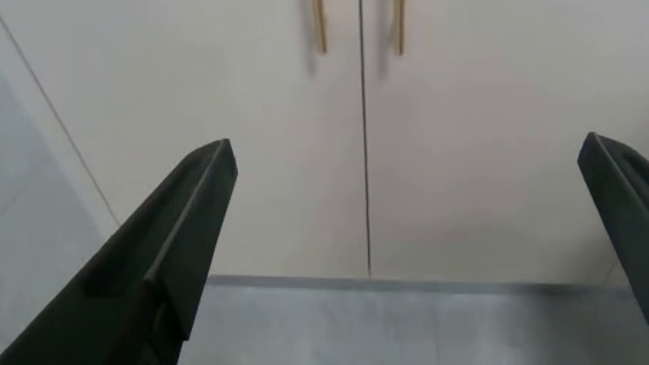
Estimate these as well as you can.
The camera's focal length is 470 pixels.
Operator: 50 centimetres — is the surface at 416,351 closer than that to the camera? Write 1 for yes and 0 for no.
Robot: 0
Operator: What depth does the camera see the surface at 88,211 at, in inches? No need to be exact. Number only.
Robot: 29
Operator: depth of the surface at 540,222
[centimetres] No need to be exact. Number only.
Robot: 66
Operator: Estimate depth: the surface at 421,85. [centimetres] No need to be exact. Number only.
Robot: 52
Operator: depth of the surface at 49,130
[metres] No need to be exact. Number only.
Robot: 0.63
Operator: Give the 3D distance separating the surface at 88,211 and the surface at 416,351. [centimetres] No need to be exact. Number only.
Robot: 56
